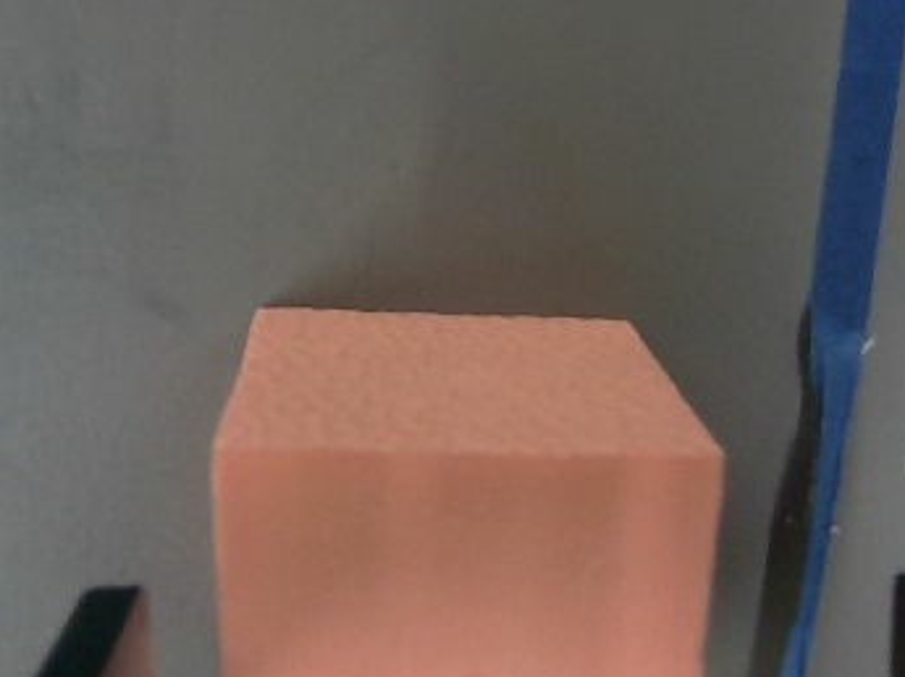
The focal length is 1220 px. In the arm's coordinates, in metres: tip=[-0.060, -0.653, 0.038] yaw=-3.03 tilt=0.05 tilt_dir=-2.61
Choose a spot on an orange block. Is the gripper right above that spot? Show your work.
Orange block: pixel (465, 507)
Where the gripper would land: (513, 608)
Error right in the image ~ -0.007 m
Error up in the image ~ 0.023 m
Image right, in the arm's axes = (cos(yaw), sin(yaw)) = (cos(-3.03), sin(-3.03)) = (-0.994, -0.111)
Image up, in the arm's axes = (-sin(yaw), cos(yaw)) = (0.111, -0.994)
Move = error right * image right + error up * image up = -0.007 * (-0.994, -0.111) + 0.023 * (0.111, -0.994) = (0.010, -0.022) m
Target = tip + move = (-0.060, -0.653) + (0.010, -0.022) = (-0.050, -0.675) m
Distance to move = sqrt(0.010**2 + (-0.022)**2) = 0.024 m
Lined up (within 0.02 m)? 0.024 >= 0.02, so no
